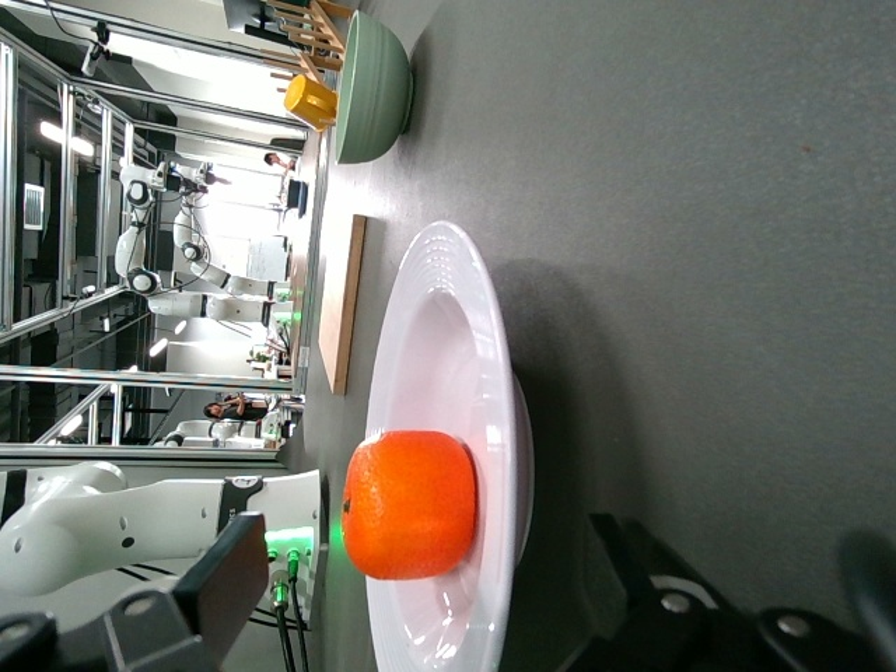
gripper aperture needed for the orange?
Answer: 2.4 inches
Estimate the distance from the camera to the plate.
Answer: 10.6 inches
